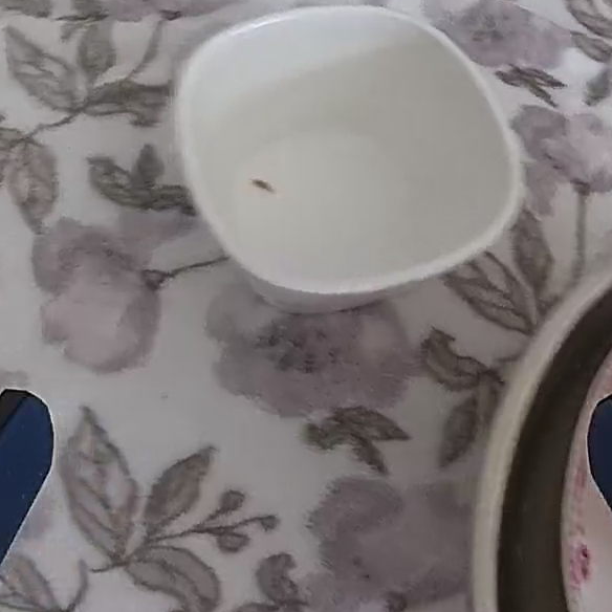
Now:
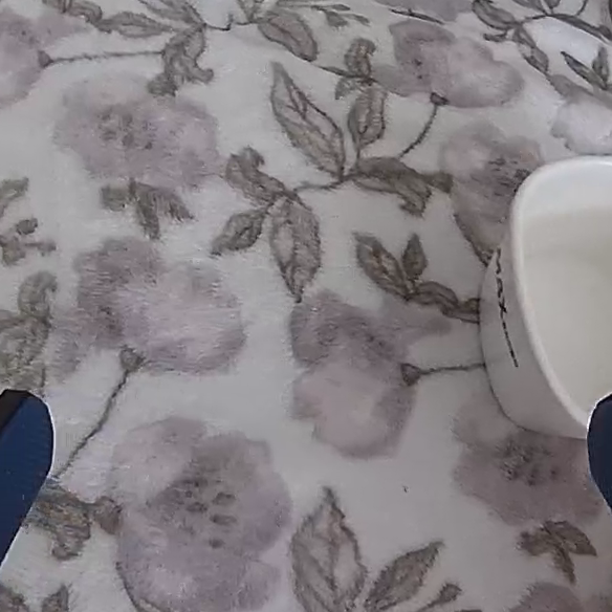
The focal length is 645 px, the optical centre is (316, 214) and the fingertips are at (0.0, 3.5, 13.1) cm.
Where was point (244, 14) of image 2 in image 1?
out of view
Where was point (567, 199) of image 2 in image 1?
[266, 66]
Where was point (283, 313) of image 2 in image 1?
[26, 248]
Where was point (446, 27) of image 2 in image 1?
out of view
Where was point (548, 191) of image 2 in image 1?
[223, 63]
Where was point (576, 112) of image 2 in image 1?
out of view
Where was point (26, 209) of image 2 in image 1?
out of view
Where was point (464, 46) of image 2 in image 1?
out of view
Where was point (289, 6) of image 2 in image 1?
out of view
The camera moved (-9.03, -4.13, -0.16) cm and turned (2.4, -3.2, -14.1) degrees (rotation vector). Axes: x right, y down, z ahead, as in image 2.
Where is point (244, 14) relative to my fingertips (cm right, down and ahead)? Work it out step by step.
In image 1: out of view, so can't triangulate
Depth by eye ≈ 30.4 cm
Right of the camera ≈ -3.5 cm
Down from the camera ≈ -9.8 cm
From the fingertips = (right, down, depth) − fingertips = (-3.5, -9.8, 30.4) − (0.0, 3.5, 13.1) = (-3.5, -13.3, 17.3) cm
Is that point where the fingertips would close? no
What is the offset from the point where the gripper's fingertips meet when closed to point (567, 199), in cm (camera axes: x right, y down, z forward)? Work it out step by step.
In image 1: (266, 66)
Lens distortion: noticeable, but triangulation still works here
Corrected for the turn = (266, 66) rotated by (-2.4, 3.2, 14.1) degrees = (336, 91)
Parallax in x = 336 − 567 = -231 px
Pixels from centre = 336 − 316 = 20 px
Depth = (focal length × move right − pixels from centre × move ahead) / parallax = (645 × (-9.03) − 20 × (-0.16)) / (-231) = (-5824.35 − (-3.2)) / (-231) = -5821.15 / (-231) = 25.2 cm
Right of the camera ≈ 10.4 cm
Down from the camera ≈ -0.6 cm
From the fingertips = (right, down, depth) − fingertips = (10.4, -0.6, 25.2) − (0.0, 3.5, 13.1) = (10.4, -4.1, 12.1) cm
Is that point where the fingertips would close? no
